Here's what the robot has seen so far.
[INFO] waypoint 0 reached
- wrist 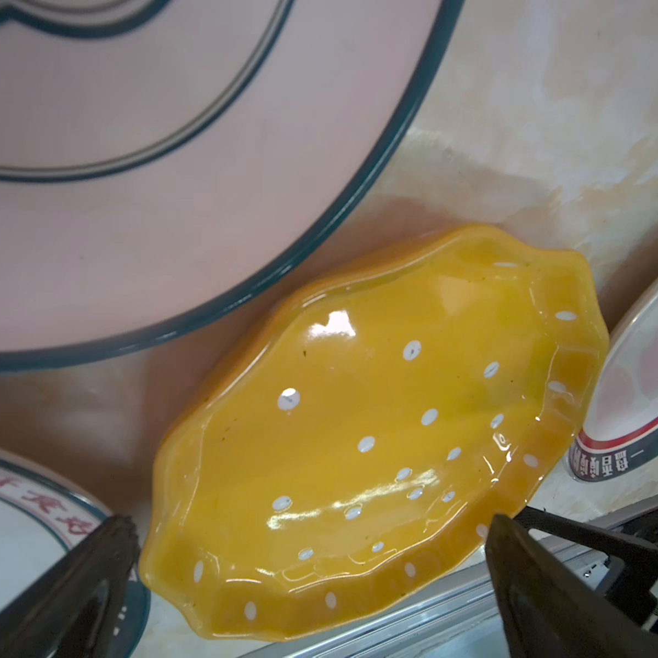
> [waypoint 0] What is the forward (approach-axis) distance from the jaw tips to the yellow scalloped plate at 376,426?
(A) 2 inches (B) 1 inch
(A)
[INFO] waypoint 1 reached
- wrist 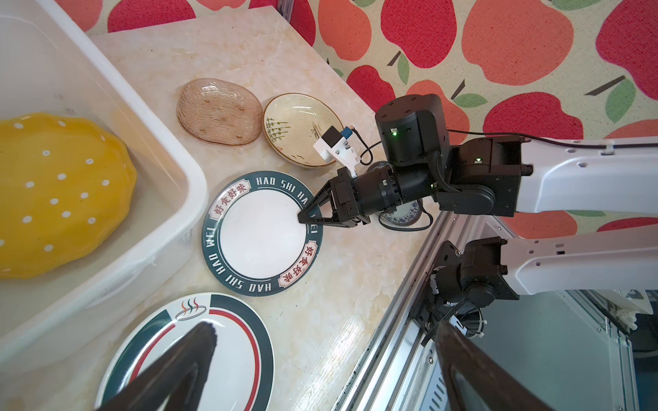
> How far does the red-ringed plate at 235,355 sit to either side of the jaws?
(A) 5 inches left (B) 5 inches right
(A)
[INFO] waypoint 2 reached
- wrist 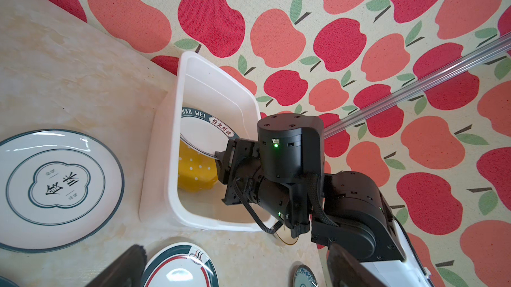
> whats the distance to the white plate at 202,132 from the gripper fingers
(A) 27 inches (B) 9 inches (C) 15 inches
(C)
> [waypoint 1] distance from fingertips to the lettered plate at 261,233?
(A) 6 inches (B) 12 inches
(B)
